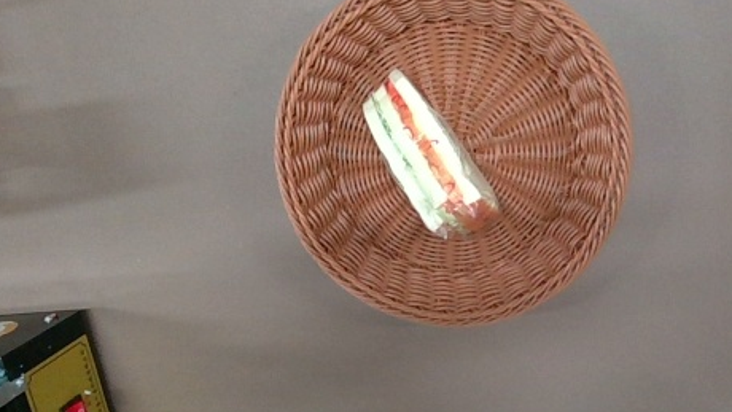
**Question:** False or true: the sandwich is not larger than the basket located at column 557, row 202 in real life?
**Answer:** True.

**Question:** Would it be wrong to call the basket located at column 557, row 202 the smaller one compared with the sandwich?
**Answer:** Yes.

